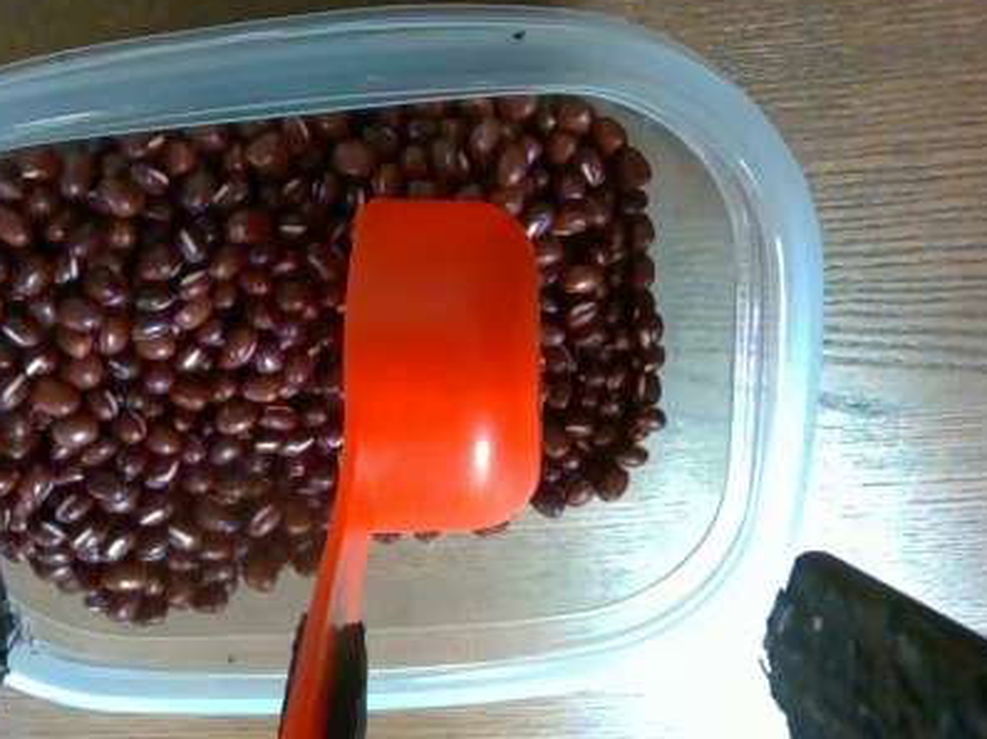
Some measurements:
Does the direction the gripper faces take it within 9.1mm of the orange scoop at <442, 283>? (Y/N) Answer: N
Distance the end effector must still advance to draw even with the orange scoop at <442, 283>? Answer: approx. 42mm
